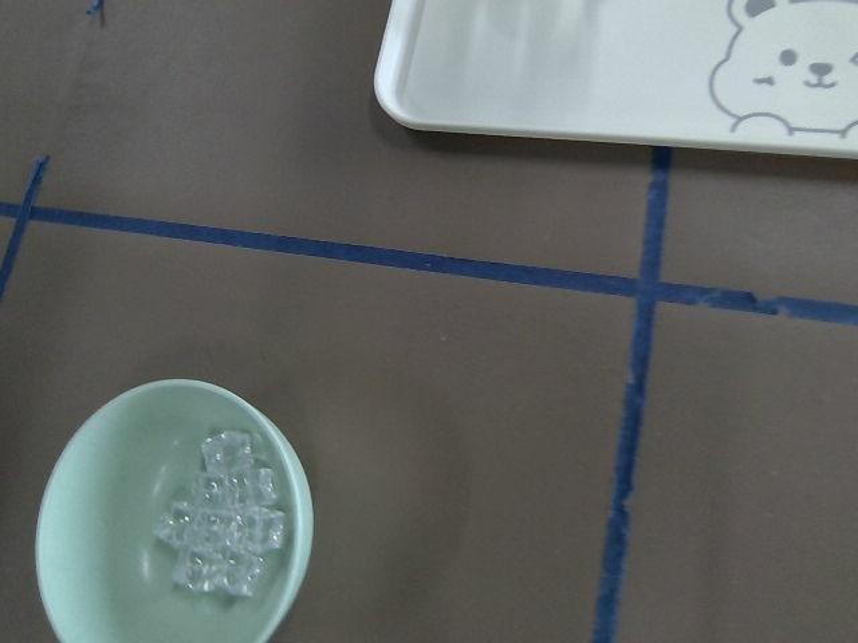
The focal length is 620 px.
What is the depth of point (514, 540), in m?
0.29
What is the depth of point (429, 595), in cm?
29.8
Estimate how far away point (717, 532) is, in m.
0.28
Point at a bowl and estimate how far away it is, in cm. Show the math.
Location: (95, 536)
Endpoints: (39, 511), (313, 511)
Span in the image = 313 - 39 = 274 px
Actual span ≈ 13.2 cm
Depth = focal length · actual span / span in the image = 620 · 13.2 / 274 = 29.9 cm
